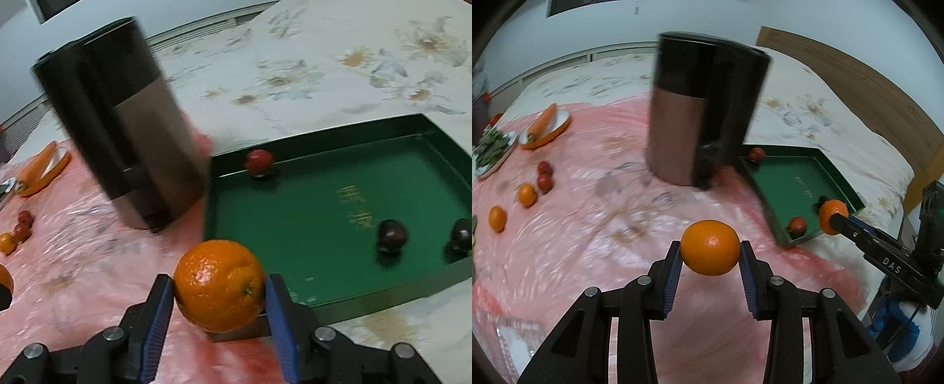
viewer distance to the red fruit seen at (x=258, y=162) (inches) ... 12.4
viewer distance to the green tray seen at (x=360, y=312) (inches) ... 6.7
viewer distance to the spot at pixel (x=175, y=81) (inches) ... 30.5
